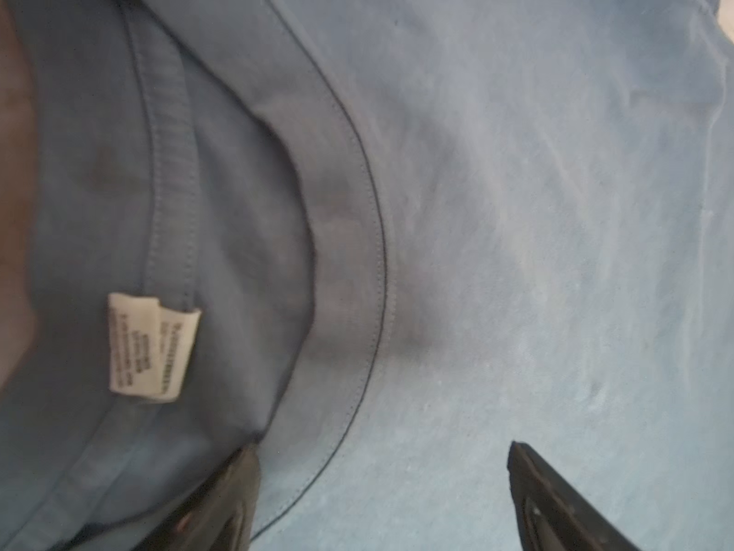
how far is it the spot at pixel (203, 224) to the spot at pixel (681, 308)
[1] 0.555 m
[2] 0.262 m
2
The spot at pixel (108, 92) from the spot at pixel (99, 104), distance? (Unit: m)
0.003 m.
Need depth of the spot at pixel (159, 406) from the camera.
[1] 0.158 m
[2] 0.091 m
2
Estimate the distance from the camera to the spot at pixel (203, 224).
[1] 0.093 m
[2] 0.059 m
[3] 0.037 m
1
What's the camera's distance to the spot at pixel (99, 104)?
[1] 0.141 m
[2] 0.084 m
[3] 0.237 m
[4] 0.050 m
2
